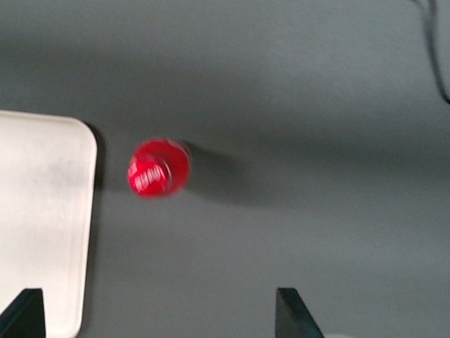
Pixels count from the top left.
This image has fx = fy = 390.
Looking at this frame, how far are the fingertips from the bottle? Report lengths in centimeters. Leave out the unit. 18
